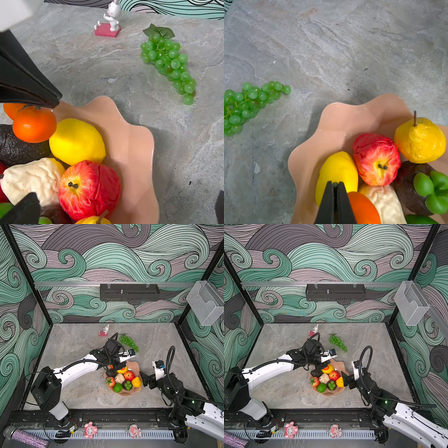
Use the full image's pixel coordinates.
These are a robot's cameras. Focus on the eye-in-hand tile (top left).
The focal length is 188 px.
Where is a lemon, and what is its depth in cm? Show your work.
Location: (76, 141)
Edges: (49, 143), (102, 139)
Apparent size = √((102 − 49)² + (143 − 139)²) = 53 px
True size ≈ 7.4 cm
Distance = focal length × true size ÷ apparent size = 188 × 7.4 ÷ 53 = 26.2 cm
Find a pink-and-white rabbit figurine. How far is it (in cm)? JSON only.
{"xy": [113, 14], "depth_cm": 49.6}
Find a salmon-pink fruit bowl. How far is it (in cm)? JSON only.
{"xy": [136, 150], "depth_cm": 26.6}
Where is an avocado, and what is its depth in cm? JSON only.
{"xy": [11, 147], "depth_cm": 23.8}
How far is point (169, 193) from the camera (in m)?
0.27
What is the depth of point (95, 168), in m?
0.23
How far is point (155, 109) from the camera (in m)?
0.36
